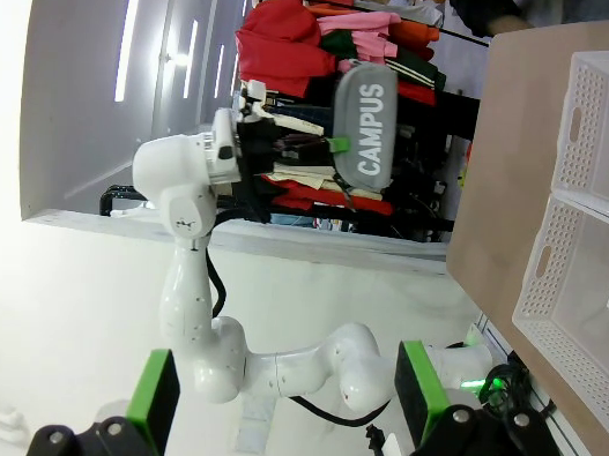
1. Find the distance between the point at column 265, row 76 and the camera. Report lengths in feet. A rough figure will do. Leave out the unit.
6
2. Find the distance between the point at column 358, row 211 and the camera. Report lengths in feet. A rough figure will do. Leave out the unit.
7
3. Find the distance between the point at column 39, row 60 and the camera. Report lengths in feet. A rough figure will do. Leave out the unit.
6
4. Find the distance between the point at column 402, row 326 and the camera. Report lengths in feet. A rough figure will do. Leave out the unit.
7
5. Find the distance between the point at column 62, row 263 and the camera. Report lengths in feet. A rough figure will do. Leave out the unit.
6
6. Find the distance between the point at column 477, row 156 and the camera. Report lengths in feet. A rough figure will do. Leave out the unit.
3
